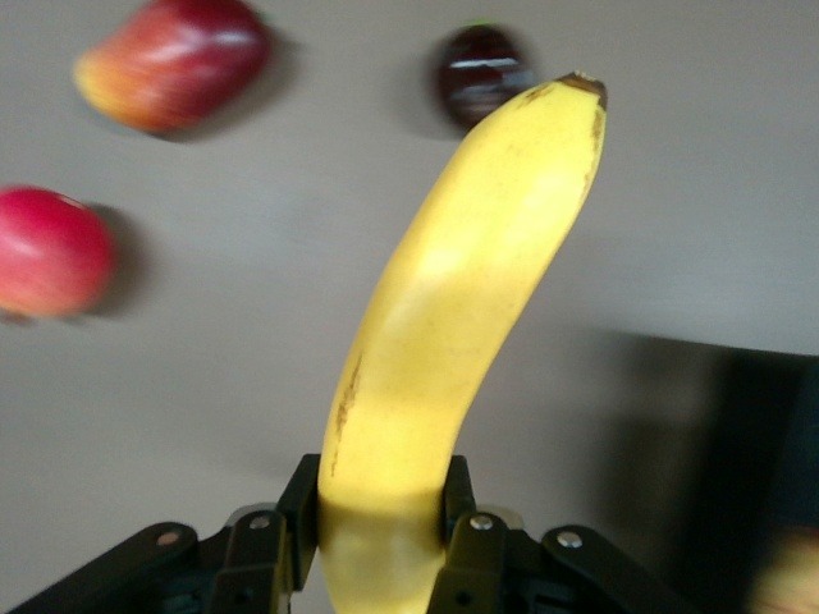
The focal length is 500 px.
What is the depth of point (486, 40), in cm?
27.8
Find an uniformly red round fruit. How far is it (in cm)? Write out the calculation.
Position in the image: (55, 242)
Opposite edges: (56, 193), (56, 315)
Size in the image = 315 - 193 = 122 px
Real size ≈ 7.5 cm
Depth = focal length · real size / size in the image = 500 · 7.5 / 122 = 30.7 cm
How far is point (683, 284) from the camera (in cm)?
33.2
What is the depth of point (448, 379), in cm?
12.3
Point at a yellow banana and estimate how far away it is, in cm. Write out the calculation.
Position in the image: (467, 265)
Opposite edges: (367, 308), (493, 357)
Size in the image = √((493 - 367)² + (357 - 308)²) = 135 px
Real size ≈ 3.4 cm
Depth = focal length · real size / size in the image = 500 · 3.4 / 135 = 12.6 cm
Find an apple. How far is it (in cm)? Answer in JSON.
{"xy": [183, 56], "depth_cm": 28.4}
